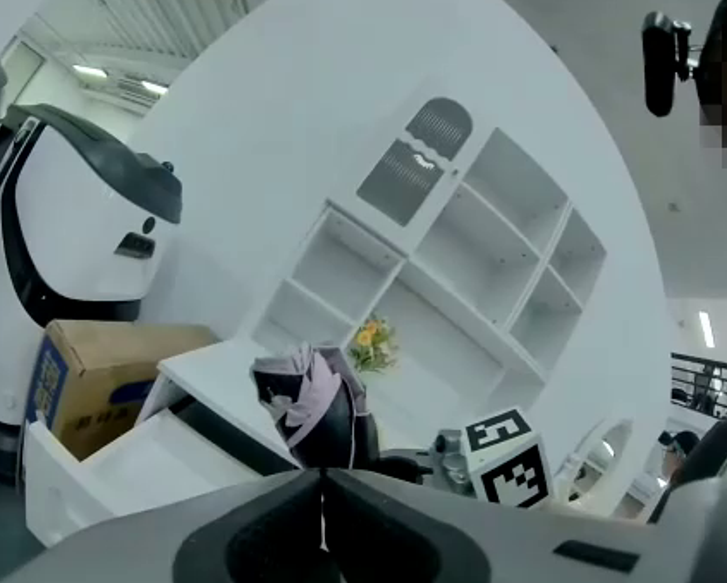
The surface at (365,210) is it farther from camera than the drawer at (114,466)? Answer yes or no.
Yes
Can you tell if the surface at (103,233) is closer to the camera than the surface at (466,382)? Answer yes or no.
Yes
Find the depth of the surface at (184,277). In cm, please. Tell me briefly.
The camera is 97.2cm from the surface at (184,277).
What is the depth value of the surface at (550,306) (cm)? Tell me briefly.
The depth is 109.3cm.
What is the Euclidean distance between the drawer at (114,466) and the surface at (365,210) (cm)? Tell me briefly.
They're about 87.8cm apart.
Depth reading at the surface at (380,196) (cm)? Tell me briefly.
I'd say 82.3cm.
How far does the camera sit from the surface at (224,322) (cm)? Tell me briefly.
Roughly 97.9cm.
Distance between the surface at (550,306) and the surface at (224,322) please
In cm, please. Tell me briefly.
Estimated: 144.0cm.
